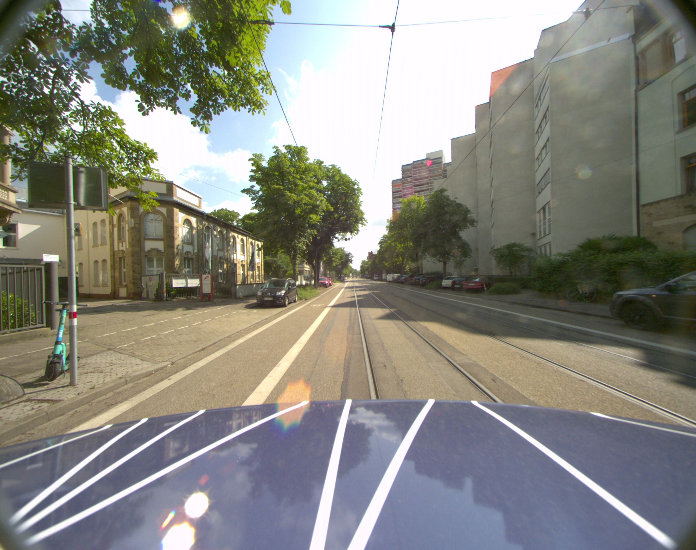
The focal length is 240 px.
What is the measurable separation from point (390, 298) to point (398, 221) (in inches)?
1229

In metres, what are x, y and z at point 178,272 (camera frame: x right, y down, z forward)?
(-14.18, -0.47, 20.22)

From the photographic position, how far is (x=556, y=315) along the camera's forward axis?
9655 millimetres

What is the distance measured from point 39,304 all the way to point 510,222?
118 feet

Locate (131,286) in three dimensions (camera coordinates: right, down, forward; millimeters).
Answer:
(-16747, 694, 18789)

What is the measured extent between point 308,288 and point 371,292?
6201 mm

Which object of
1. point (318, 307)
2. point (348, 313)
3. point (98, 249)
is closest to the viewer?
point (348, 313)

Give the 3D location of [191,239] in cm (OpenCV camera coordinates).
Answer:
(-1458, -352, 2253)

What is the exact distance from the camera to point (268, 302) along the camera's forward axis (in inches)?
539

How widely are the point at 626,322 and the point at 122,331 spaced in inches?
598

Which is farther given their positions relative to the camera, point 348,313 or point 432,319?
point 348,313

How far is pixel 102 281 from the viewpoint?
21.9 metres

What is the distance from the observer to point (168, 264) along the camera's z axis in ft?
64.9

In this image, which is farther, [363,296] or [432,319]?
[363,296]

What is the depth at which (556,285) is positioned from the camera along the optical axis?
1358 centimetres

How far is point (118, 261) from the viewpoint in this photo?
20.1 m

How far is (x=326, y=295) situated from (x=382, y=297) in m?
7.05

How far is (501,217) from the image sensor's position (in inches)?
1145

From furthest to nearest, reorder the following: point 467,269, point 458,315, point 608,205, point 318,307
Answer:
point 467,269 > point 608,205 > point 318,307 > point 458,315

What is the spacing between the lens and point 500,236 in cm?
2919

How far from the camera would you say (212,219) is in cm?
2535

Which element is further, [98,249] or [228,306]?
[98,249]

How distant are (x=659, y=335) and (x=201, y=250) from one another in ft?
94.1
